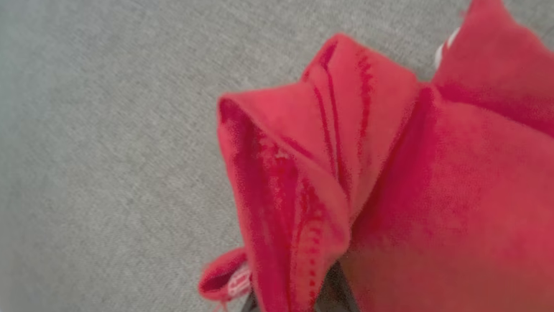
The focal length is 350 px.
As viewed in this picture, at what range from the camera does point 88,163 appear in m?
0.166

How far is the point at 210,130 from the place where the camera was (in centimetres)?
14.1

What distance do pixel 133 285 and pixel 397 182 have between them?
11.4 centimetres

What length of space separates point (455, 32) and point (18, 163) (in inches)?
8.34

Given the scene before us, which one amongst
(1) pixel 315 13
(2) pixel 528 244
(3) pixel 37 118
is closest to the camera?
(2) pixel 528 244

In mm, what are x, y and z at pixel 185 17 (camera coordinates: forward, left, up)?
(158, 39, 58)

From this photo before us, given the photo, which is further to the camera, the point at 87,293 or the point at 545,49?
the point at 87,293

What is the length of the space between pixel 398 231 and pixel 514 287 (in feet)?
0.110

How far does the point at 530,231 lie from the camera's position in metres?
0.088

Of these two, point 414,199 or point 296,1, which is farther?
point 296,1

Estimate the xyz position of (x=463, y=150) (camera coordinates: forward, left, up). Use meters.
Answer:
(0.098, -0.053, 0.002)

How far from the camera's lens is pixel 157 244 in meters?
0.142

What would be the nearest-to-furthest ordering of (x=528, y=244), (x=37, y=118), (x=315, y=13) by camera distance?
1. (x=528, y=244)
2. (x=315, y=13)
3. (x=37, y=118)

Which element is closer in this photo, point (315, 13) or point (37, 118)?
point (315, 13)

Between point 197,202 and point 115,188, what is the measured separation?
4.4cm

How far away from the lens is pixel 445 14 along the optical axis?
4.55 inches

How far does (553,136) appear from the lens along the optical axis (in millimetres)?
92

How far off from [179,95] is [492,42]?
11.3cm

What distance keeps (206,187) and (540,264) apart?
0.110 meters

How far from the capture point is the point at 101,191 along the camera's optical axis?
16.0 centimetres

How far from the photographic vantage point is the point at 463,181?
3.82 inches

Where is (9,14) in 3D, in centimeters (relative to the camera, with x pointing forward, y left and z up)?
(21.4, 15.3, 8.1)

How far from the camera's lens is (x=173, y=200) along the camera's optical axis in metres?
0.142
